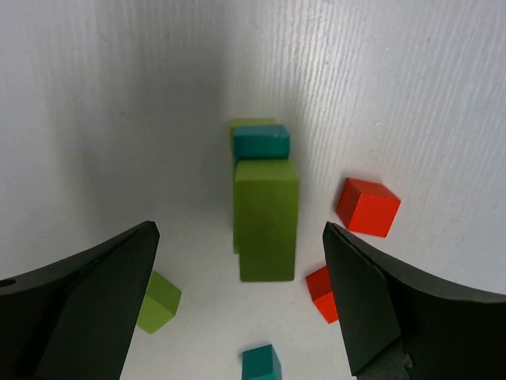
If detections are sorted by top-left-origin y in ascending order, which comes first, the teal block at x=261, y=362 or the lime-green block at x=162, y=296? the lime-green block
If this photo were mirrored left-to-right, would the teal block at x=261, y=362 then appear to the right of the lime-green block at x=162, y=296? no
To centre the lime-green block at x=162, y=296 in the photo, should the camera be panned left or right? left
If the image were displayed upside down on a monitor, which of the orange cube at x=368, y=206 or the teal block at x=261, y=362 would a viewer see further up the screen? the teal block
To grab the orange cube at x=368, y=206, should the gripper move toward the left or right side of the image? right
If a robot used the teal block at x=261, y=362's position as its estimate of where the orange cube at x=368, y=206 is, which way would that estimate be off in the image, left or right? left
